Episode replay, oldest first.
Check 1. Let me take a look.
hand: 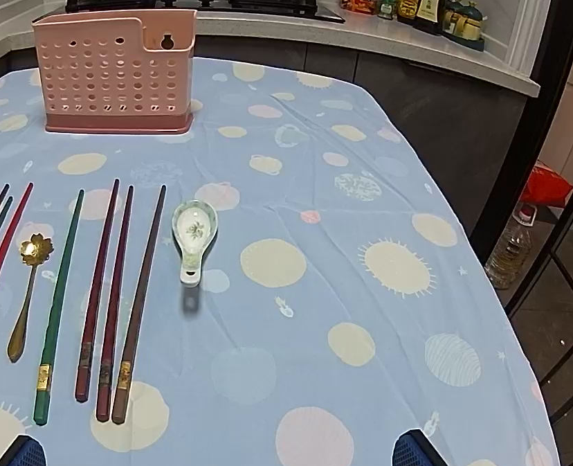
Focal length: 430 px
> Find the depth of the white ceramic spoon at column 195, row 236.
34.2 centimetres.
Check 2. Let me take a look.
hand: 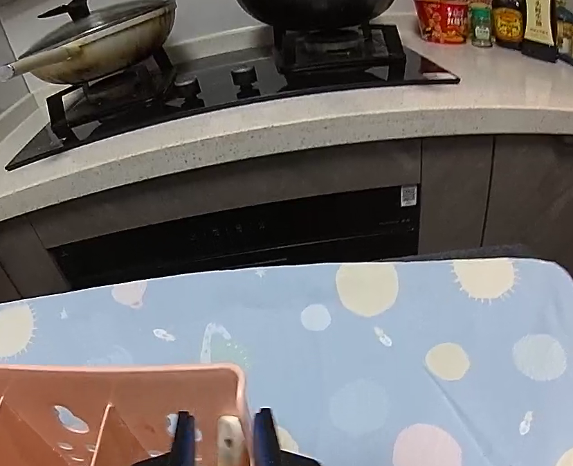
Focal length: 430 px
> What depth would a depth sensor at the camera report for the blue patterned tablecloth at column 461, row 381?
27.7 centimetres.
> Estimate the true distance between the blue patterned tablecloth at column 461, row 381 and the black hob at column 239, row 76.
54.4 centimetres.
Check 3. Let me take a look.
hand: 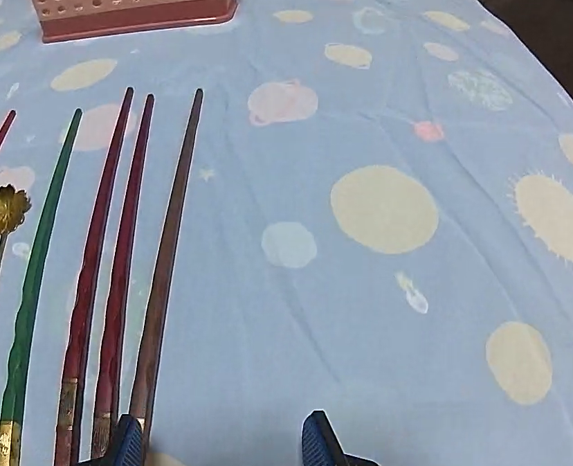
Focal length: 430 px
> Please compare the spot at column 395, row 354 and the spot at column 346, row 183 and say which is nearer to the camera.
The spot at column 395, row 354.
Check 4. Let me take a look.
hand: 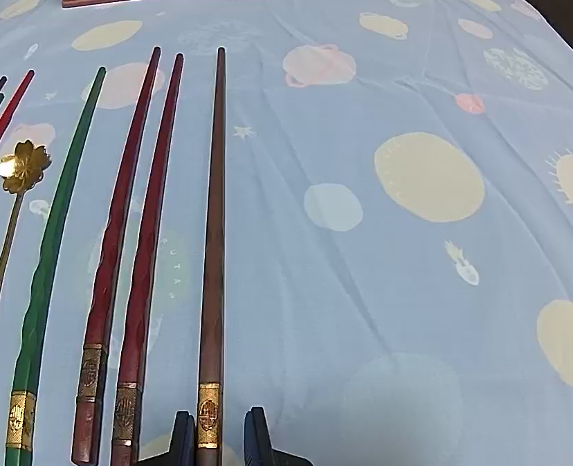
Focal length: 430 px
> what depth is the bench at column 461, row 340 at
13.6 centimetres.
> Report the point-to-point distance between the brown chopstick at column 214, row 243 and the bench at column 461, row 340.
9.5 centimetres.
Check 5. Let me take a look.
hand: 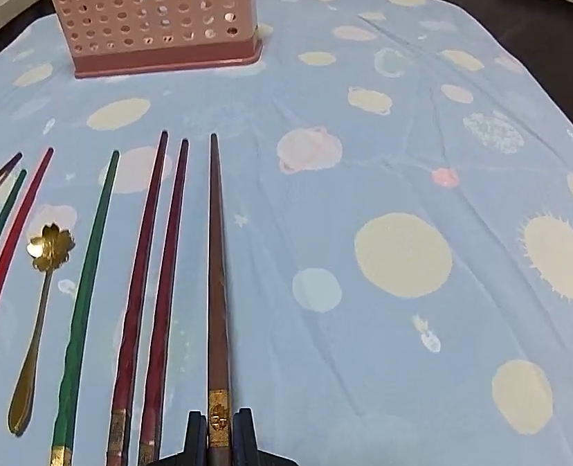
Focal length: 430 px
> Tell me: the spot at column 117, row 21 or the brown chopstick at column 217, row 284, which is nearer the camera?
The brown chopstick at column 217, row 284.
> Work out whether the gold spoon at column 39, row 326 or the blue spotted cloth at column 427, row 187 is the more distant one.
The blue spotted cloth.
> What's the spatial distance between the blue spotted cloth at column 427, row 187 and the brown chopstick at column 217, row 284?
13.8 centimetres.
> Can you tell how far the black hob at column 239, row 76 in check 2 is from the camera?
64.7 centimetres.
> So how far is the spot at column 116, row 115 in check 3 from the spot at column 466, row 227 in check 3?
20.6 centimetres.
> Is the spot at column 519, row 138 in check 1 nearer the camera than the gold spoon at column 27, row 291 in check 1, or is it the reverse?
The gold spoon at column 27, row 291 in check 1.
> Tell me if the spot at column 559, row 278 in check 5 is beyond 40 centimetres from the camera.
No.
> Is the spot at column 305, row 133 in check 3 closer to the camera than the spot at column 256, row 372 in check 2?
Yes.
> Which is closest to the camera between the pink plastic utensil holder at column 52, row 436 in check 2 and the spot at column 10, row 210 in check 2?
The pink plastic utensil holder at column 52, row 436 in check 2.
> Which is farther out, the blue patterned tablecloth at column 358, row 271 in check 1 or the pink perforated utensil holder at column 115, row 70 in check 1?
The pink perforated utensil holder.
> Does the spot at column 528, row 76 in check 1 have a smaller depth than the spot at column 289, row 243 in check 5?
No.
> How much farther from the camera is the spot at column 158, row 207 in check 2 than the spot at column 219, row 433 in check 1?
38.2 centimetres.
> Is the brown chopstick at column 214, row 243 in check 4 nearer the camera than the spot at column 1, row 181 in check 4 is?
Yes.
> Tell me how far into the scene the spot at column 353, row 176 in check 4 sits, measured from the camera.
18.0 centimetres.
